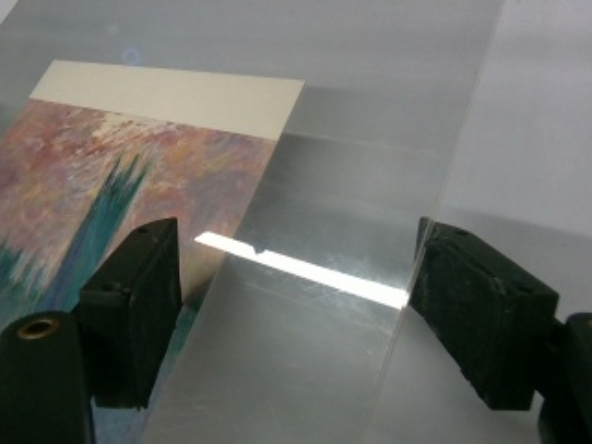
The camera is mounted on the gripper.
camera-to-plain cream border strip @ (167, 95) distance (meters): 0.141
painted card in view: YES
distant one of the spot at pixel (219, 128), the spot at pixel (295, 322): spot at pixel (219, 128)
